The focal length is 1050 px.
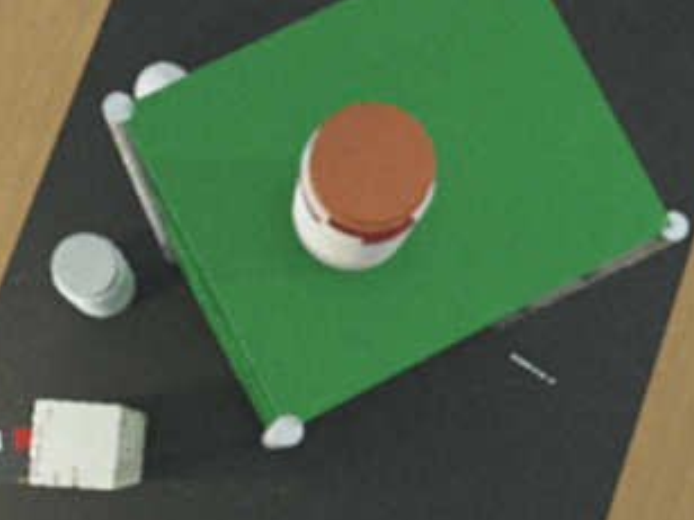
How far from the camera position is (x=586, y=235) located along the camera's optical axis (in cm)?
63.6

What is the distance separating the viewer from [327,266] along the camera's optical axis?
61.8 centimetres

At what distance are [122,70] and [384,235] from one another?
659 mm

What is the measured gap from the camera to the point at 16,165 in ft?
6.461

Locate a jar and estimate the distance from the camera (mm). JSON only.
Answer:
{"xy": [93, 273], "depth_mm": 949}

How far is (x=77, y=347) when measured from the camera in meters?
1.053

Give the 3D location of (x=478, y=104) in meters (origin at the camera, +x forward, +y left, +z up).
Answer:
(0.645, -0.079, 0.093)

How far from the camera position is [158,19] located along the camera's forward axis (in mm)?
1123

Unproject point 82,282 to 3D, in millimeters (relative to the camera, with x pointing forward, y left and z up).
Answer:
(947, 239, -21)

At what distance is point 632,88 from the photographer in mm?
1159

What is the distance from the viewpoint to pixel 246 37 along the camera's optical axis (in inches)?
44.43

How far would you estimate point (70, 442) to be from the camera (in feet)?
2.745
